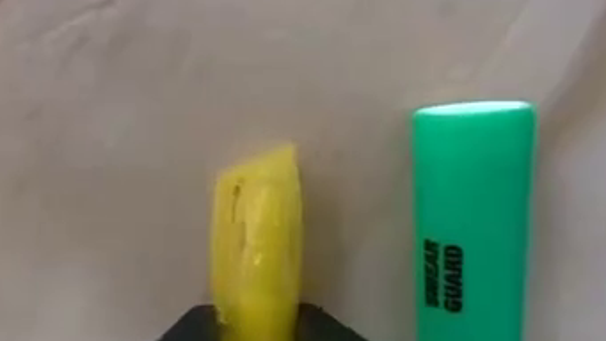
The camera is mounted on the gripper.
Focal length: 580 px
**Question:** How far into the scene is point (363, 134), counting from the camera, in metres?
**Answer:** Relative to the camera, point (363, 134) sits at a depth of 0.107 m.

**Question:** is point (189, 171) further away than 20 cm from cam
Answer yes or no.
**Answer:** no

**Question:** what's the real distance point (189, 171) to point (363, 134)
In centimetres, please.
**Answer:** The straight-line distance between point (189, 171) and point (363, 134) is 3.2 cm.

